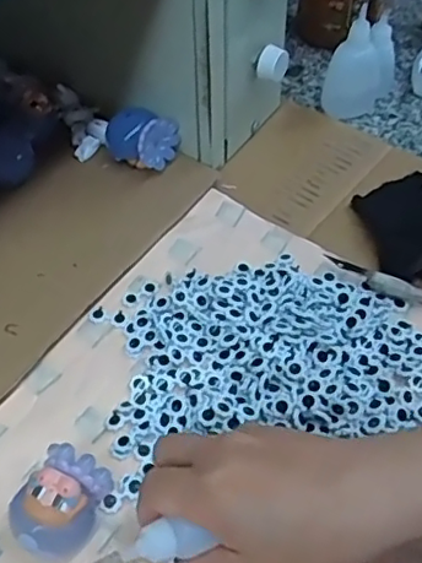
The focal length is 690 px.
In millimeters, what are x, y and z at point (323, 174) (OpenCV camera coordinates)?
(84, -81, 524)

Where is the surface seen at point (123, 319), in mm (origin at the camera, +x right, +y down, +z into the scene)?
(-56, 24, 437)

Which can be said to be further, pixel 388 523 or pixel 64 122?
pixel 64 122

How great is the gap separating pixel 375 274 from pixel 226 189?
126 mm

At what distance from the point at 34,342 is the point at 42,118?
0.18 meters

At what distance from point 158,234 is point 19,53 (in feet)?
0.74

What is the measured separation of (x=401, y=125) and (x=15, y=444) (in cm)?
38.8

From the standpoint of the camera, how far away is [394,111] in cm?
57.8

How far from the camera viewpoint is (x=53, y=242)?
0.46m

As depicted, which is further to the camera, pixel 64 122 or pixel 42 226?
pixel 64 122

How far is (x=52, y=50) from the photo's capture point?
578 millimetres

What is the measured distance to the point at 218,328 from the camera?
0.42m

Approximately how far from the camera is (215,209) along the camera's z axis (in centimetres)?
49.9

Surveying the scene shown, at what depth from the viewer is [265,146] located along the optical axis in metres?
0.54

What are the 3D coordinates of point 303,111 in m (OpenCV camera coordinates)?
(0.077, -0.144, 0.578)

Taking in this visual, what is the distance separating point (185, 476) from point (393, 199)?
0.28 metres

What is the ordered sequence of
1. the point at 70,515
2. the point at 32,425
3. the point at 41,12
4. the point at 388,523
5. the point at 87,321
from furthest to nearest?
the point at 41,12 → the point at 87,321 → the point at 32,425 → the point at 70,515 → the point at 388,523

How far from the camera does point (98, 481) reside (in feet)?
1.14

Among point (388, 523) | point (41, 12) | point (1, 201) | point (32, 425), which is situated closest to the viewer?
point (388, 523)

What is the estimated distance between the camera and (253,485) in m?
0.30

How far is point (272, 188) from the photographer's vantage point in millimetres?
509

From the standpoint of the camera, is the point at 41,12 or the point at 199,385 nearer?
the point at 199,385

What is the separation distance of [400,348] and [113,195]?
0.735ft
